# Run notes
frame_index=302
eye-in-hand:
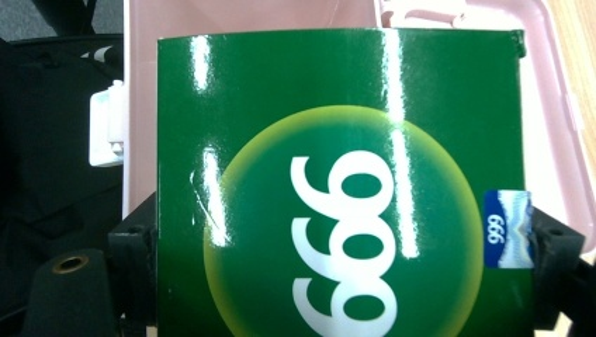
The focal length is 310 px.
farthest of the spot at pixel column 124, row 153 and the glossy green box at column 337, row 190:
spot at pixel column 124, row 153
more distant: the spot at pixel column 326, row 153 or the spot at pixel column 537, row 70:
spot at pixel column 537, row 70
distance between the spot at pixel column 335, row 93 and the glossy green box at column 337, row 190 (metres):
0.020
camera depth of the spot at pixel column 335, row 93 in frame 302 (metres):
0.064
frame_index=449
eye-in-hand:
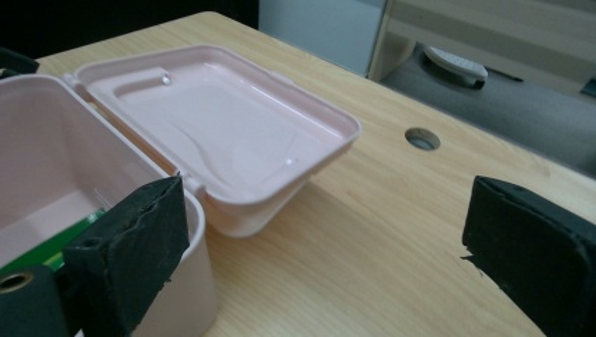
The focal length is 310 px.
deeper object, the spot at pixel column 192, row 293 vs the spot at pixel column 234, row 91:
spot at pixel column 234, row 91
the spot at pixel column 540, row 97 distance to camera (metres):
1.609
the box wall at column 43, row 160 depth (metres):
0.281
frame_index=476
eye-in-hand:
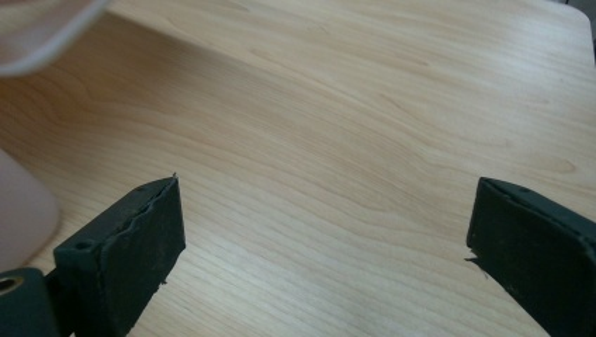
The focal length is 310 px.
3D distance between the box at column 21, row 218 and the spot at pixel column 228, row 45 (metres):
0.193
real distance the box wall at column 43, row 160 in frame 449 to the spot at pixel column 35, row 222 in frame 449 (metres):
0.061
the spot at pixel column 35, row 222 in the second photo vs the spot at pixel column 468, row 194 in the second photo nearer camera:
spot at pixel column 35, row 222 in the second photo
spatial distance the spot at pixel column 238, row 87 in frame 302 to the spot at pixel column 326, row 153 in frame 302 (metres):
0.024
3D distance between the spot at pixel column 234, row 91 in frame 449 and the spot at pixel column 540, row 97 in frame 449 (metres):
1.890
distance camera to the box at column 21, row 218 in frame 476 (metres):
0.141
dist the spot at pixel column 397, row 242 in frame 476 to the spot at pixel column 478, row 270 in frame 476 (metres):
0.046
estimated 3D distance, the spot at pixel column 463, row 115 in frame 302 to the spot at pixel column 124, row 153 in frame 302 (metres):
0.156
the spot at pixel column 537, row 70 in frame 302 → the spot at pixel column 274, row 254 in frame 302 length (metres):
0.303
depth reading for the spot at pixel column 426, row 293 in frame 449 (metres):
0.275
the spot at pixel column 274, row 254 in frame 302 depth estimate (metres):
0.064
